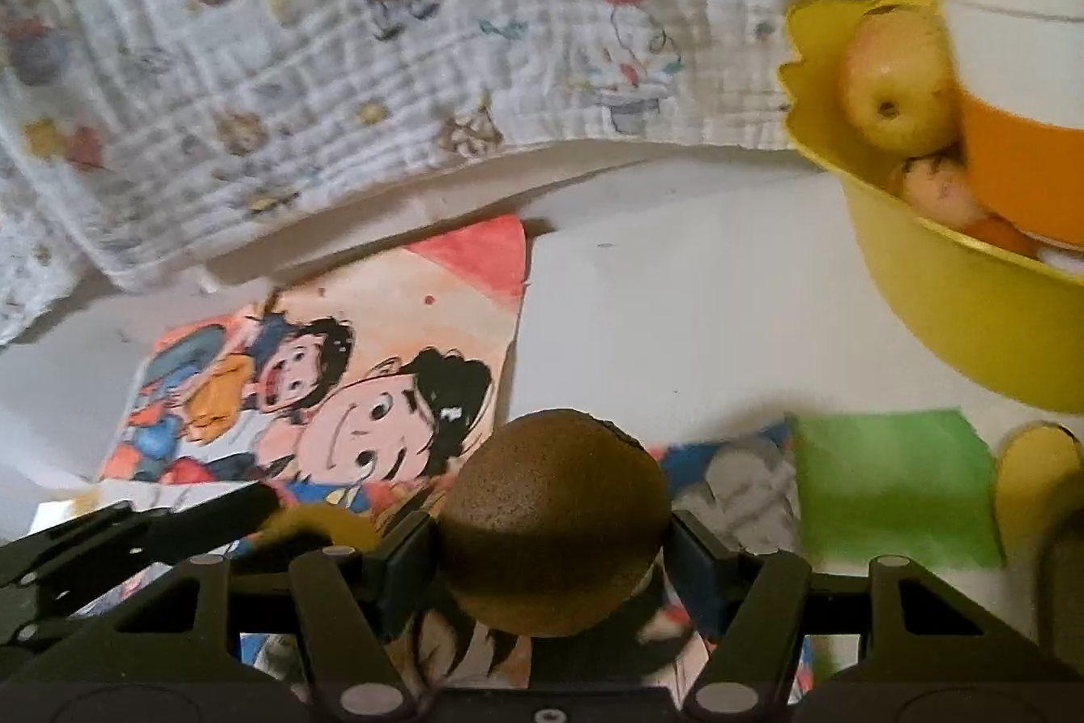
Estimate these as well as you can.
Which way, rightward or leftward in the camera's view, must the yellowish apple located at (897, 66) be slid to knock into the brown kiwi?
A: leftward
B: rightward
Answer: A: leftward
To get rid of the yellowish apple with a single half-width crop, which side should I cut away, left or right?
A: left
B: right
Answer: B: right
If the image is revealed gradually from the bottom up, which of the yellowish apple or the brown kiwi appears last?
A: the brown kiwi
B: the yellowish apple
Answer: B: the yellowish apple
